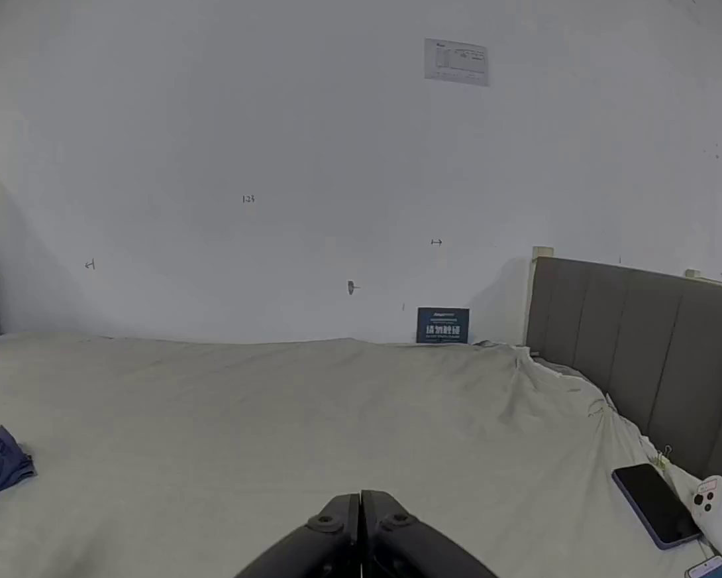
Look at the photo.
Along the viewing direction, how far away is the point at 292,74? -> 44.2 inches.
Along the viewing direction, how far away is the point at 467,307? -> 48.5 inches.
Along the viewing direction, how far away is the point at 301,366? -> 37.1 inches.
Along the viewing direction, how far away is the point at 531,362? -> 35.3 inches.
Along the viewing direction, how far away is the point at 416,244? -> 47.4 inches.
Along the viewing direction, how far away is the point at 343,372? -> 35.5 inches.
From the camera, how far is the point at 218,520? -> 14.8 inches.
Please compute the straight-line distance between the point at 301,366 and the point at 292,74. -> 36.8 inches.
